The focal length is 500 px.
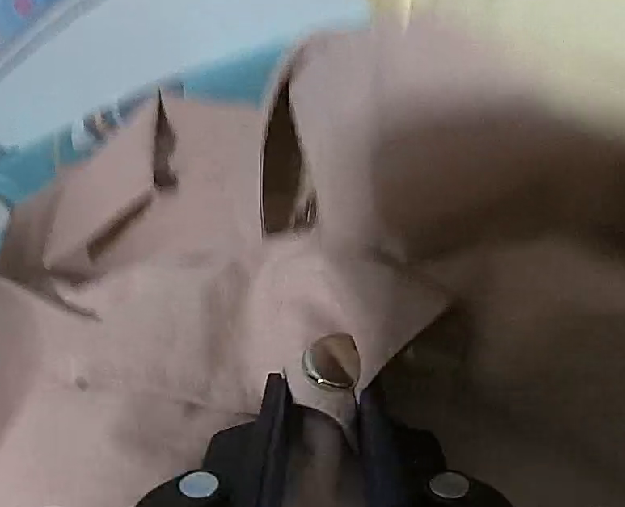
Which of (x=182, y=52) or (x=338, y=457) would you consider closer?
(x=338, y=457)

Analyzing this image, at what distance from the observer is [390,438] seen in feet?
0.28

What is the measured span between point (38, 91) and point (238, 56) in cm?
24.3

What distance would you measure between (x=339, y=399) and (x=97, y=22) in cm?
34.1

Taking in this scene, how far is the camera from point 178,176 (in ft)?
0.91

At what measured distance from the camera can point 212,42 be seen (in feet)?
1.00

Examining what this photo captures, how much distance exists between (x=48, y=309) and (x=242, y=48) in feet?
0.65

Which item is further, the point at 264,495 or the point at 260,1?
the point at 260,1

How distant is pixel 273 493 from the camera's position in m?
0.08

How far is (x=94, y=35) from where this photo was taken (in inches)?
13.14

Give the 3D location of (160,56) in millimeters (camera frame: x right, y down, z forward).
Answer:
(-110, -143, 331)

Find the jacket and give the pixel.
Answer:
(171, 328)

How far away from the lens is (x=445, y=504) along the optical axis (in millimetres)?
67

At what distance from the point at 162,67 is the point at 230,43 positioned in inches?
2.63

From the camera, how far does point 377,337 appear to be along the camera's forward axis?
0.363 feet

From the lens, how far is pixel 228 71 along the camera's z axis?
309 mm

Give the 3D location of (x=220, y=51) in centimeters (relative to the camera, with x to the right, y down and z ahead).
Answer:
(-6.1, -13.4, 30.9)

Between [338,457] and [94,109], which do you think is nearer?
[338,457]
